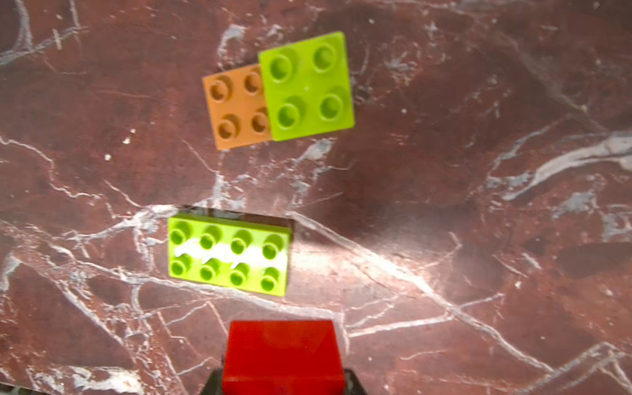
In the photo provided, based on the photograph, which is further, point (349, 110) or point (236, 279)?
point (236, 279)

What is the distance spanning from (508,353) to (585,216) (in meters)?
0.07

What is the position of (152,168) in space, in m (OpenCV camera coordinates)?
(-0.089, -0.014, 0.164)

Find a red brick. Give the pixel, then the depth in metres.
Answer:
(283, 357), 0.084 metres

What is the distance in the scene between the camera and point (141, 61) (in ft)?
0.50

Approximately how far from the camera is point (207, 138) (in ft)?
0.52

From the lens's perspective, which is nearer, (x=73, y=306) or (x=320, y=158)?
(x=320, y=158)

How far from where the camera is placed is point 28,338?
7.76 inches

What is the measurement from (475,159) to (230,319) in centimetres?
14.7

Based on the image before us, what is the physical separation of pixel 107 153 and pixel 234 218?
7.8 centimetres

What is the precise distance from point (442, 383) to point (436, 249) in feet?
0.23

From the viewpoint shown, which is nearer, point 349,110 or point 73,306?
point 349,110

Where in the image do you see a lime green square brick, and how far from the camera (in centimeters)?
[305, 86], 12.1 centimeters

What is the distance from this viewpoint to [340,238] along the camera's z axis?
0.535 feet

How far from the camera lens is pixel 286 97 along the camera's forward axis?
0.12 m

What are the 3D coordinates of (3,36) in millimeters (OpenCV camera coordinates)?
(-169, -81, 156)

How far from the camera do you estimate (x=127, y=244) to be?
6.89 inches

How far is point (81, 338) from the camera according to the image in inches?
7.57

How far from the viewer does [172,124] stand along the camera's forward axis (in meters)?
0.16

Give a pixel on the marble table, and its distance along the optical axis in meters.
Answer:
(522,70), 0.141 meters

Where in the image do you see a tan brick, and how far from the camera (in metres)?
[234, 107], 0.144 metres

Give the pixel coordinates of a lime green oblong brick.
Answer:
[230,254]
